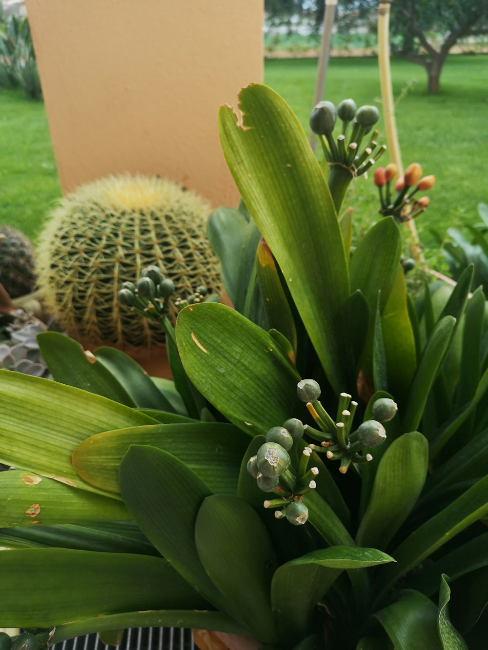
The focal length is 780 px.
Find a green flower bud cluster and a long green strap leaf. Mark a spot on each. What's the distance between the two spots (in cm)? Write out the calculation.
Green flower bud cluster: at (282, 472), depth ≈ 65.8 cm
Long green strap leaf: at (292, 214), depth ≈ 82.1 cm
Gap in the image plane ≈ 24.1 cm
Depth gap = 82.1 - 65.8 = 16.3 cm
Distance = √(gap in the image plane² + depth gap²) = √(24.1² + 16.3²) = 29.1 cm
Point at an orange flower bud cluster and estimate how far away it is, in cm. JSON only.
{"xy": [403, 191], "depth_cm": 96.7}
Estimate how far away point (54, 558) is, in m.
0.77
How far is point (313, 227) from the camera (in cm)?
82.7
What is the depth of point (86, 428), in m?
0.77
